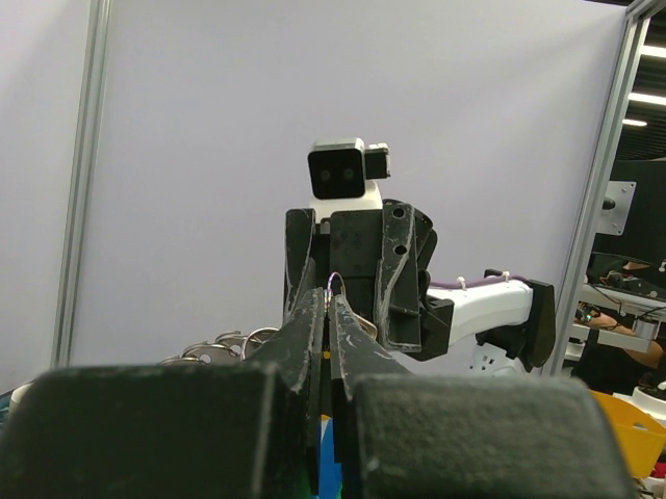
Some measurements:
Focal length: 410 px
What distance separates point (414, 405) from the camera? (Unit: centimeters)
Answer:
Approx. 3.8 centimeters
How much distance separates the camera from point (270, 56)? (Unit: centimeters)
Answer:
Approx. 82.6 centimeters
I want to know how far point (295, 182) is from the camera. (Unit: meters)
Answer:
Approx. 0.840 meters
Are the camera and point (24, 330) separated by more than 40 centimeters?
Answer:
Yes
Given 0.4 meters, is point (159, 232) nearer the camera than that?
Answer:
No
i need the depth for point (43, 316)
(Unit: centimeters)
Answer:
Approx. 85.4 centimeters
